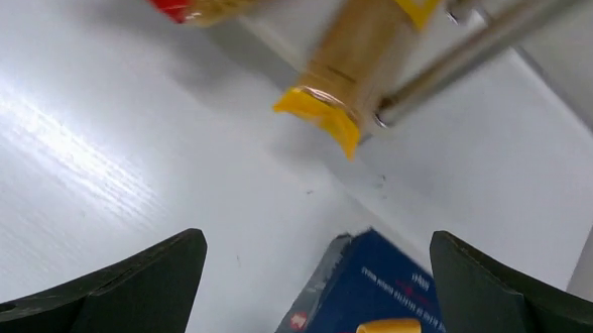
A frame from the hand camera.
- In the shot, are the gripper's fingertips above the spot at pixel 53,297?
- yes
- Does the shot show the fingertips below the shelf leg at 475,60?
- yes
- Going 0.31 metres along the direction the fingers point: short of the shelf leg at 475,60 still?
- no
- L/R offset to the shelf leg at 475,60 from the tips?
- right: 0.102 metres
